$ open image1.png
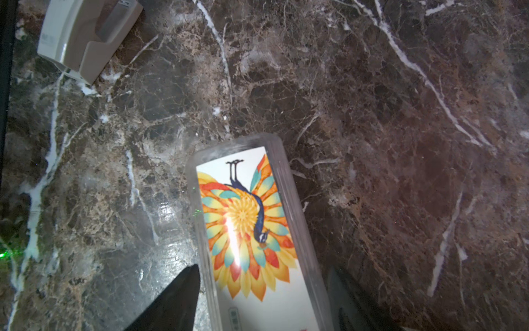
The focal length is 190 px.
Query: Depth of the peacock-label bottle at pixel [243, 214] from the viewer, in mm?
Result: Close to 105mm.
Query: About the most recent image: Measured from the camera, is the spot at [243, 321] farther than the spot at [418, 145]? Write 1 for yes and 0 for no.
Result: 0
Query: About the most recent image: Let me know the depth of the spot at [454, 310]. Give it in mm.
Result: I'd estimate 136mm.
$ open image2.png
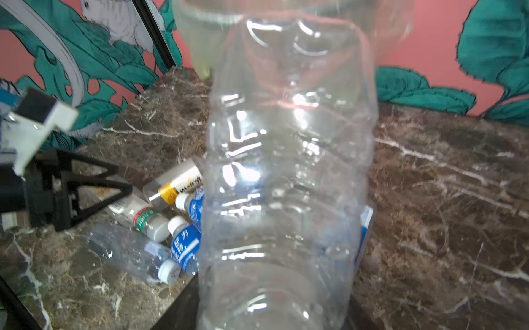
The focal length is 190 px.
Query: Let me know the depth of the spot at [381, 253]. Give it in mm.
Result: Around 303mm.
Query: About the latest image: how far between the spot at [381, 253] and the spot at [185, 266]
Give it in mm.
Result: Straight line: 312mm.
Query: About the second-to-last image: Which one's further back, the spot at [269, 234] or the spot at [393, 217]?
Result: The spot at [393, 217] is further away.
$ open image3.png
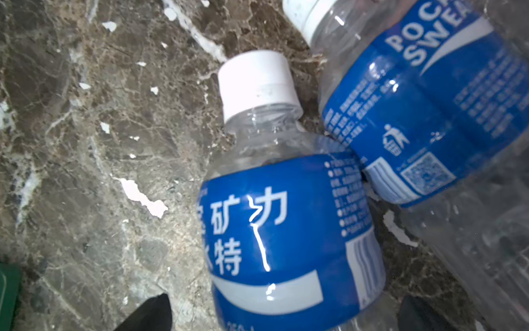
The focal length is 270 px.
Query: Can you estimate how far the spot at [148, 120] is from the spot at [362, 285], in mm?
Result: That's roughly 132mm.
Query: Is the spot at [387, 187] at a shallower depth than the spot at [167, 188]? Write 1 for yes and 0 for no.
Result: 1
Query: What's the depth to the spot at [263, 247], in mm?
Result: 79mm, roughly.
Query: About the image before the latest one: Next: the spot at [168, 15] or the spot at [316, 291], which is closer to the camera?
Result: That's the spot at [316, 291].
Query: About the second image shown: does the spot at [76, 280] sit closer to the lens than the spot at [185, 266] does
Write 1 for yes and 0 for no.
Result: 0
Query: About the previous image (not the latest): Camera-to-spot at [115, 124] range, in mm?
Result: The spot at [115, 124] sits about 588mm away.
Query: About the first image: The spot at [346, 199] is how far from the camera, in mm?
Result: Depth: 156mm.
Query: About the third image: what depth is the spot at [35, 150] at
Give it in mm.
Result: The spot at [35, 150] sits about 162mm away.
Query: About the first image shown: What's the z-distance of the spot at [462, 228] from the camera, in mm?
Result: The camera is 150mm from the spot at [462, 228].
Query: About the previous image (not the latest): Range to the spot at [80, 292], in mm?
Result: 331mm or so.
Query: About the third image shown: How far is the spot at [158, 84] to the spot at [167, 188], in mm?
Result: That's roughly 54mm.
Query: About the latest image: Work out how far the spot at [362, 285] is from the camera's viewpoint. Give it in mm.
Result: 76mm.
